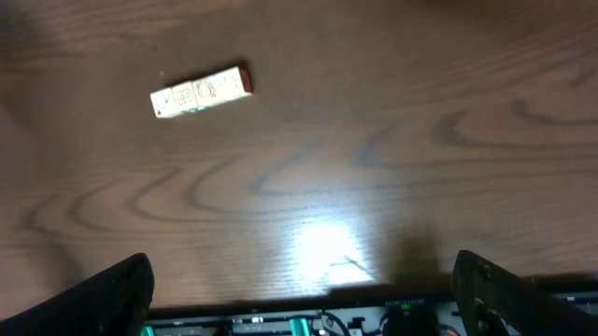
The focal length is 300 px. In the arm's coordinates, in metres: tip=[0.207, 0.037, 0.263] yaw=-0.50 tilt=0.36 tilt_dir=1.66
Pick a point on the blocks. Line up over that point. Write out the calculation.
Blocks: at (203, 92)
Going straight down, the gripper lands at: (344, 167)
Error right in the image ≈ -0.164 m
Error up in the image ≈ 0.085 m
Image right, in the arm's axes = (cos(yaw), sin(yaw)) = (cos(-0.50), sin(-0.50)) = (0.878, -0.479)
Image up, in the arm's axes = (-sin(yaw), cos(yaw)) = (0.479, 0.878)
Move = error right · image right + error up · image up = -0.164 · (0.878, -0.479) + 0.085 · (0.479, 0.878) = (-0.103, 0.153) m
New position = tip + move = (0.207, 0.037) + (-0.103, 0.153) = (0.104, 0.190) m
Length of the move = √((-0.103)² + 0.153²) = 0.184 m
Lined up before the move (within 0.02 m)? 0.184 ≥ 0.02, so no
